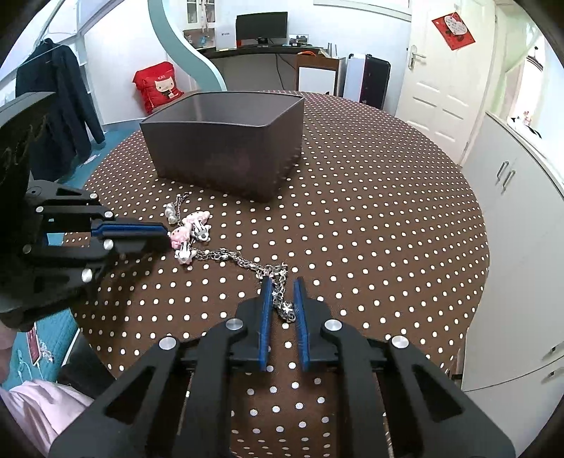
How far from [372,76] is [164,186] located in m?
1.701

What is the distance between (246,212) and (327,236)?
0.222 ft

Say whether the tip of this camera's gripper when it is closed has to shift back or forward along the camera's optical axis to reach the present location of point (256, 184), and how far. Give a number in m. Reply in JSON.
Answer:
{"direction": "forward", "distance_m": 0.040}

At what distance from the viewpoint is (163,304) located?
12.2 cm

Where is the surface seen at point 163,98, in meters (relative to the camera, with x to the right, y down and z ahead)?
(-0.993, -1.097, 1.375)

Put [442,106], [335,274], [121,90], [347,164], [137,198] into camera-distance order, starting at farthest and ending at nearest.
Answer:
1. [442,106]
2. [121,90]
3. [347,164]
4. [137,198]
5. [335,274]

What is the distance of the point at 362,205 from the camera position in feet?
0.602

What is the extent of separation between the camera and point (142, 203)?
0.186 m

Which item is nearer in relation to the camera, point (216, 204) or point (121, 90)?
point (216, 204)

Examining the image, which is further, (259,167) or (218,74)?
(218,74)

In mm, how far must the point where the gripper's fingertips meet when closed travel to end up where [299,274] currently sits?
16

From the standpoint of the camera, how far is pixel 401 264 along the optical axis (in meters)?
0.143

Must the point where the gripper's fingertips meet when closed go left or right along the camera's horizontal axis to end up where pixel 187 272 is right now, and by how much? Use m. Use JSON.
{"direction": "left", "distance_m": 0.067}

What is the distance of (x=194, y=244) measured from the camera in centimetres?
15.4

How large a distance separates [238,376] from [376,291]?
0.100 meters

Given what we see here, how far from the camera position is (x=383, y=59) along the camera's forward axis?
4.492 feet

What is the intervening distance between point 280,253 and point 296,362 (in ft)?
0.241

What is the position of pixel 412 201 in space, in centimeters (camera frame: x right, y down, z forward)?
(13.1, -2.8, 18.8)

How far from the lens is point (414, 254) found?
148mm

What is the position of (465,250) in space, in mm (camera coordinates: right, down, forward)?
(171, 20, 148)

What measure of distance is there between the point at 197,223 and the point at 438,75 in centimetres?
224.2

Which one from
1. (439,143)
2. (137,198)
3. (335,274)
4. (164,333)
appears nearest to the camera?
(164,333)

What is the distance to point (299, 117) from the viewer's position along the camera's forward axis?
0.184 m

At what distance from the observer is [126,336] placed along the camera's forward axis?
0.103m

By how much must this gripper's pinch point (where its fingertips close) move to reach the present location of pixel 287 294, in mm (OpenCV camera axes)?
(3, 3, 1)

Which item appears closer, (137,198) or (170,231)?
(170,231)

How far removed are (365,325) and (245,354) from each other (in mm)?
83
